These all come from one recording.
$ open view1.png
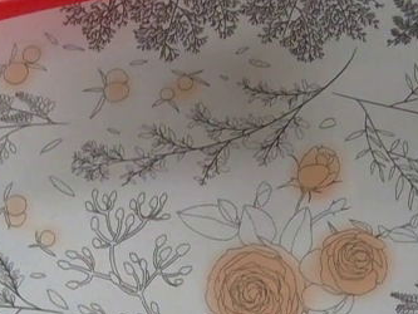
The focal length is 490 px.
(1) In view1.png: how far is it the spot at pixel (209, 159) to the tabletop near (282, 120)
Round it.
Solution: 0.04 m.
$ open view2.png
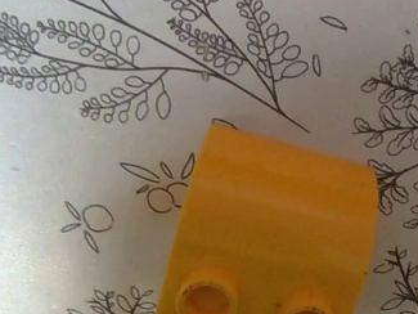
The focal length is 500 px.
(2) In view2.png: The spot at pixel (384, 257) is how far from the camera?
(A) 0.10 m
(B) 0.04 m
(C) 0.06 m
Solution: (A) 0.10 m
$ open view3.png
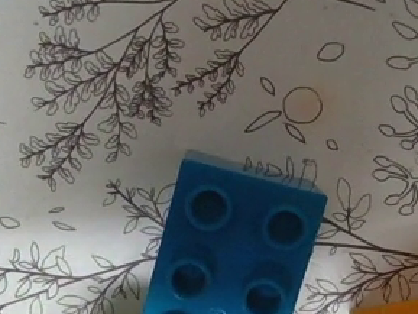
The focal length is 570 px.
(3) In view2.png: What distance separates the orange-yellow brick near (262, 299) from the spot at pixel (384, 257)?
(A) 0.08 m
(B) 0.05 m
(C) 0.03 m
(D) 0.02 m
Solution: (C) 0.03 m
